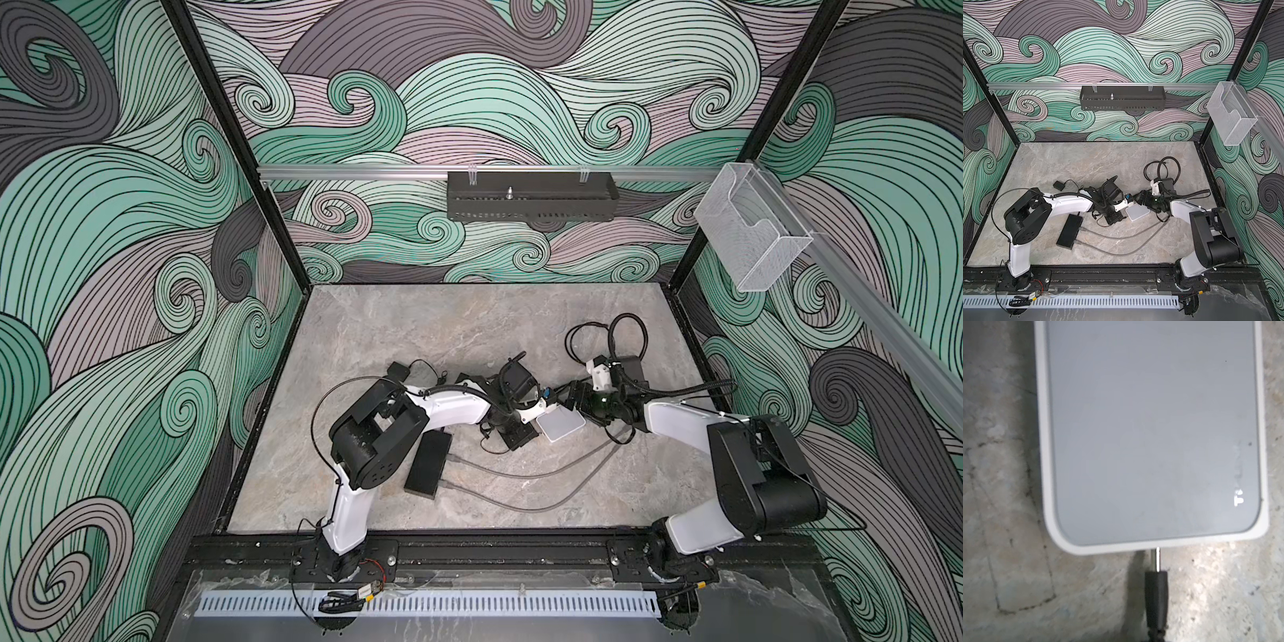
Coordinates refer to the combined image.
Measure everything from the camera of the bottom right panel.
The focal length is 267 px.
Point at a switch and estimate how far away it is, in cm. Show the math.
Position in the image: (1148, 400)
Edge pixels: (1038, 407), (1263, 398)
Size in pixels = sqrt((1263 - 1038)^2 + (407 - 398)^2) = 225 px
True size ≈ 7.5 cm
Distance = focal length * true size / size in pixels = 267 * 7.5 / 225 = 8.9 cm
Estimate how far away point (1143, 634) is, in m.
0.10
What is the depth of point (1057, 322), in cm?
7.8
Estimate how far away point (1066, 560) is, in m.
0.10
